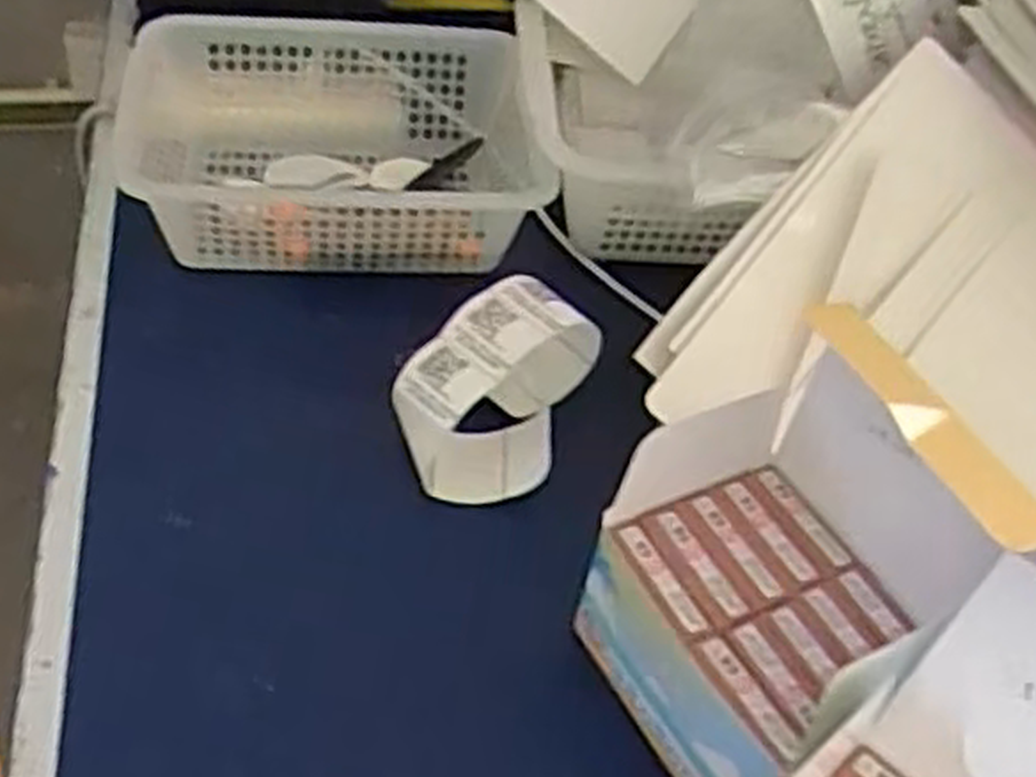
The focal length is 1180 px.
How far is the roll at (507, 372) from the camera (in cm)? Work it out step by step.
Edges: (538, 278), (441, 502)
Physical span ≈ 14.0 cm
Apparent span = √((538 - 441)² + (502 - 278)²) = 244 px
Depth = focal length × physical span / apparent span = 1180 × 14.0 / 244 = 67.7 cm
